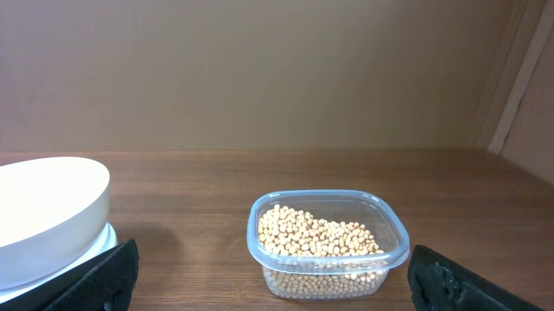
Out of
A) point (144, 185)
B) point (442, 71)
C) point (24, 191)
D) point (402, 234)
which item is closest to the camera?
point (402, 234)

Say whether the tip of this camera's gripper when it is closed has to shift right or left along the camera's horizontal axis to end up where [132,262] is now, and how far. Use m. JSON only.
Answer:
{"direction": "left", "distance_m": 0.046}

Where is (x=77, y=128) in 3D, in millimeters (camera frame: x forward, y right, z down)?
(597, -422, -57)

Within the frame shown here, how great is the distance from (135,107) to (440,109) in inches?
26.05

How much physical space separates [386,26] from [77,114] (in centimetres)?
65.5

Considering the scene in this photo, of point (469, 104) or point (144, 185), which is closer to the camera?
point (144, 185)

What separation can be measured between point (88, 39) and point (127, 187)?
29.3cm

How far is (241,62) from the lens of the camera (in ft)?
1.827

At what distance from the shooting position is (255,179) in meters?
0.515

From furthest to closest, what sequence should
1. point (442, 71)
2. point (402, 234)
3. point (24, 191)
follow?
point (442, 71)
point (24, 191)
point (402, 234)

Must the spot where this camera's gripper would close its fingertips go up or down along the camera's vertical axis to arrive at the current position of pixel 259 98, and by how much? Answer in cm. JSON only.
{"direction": "up", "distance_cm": 15.3}

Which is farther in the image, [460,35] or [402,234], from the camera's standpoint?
[460,35]

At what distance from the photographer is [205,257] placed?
34.1 cm

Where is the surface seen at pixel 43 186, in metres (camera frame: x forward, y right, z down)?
(0.345, -0.286, 0.039)

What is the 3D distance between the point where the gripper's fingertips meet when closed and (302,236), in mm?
220

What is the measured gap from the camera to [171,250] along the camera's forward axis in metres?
0.350

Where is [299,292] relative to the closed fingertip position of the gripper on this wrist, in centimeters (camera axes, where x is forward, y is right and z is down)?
(17.9, 2.5, 10.0)

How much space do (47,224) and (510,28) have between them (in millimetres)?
848

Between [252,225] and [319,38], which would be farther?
[319,38]

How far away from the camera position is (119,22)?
515 mm

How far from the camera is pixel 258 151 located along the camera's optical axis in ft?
2.062

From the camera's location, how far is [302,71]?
0.571 metres

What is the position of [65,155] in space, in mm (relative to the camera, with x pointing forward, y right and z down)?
(592, -445, 2)

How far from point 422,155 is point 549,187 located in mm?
212

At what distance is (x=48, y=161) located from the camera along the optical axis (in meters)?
0.344

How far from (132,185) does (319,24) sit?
45.5 cm

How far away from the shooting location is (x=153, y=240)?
1.204 ft
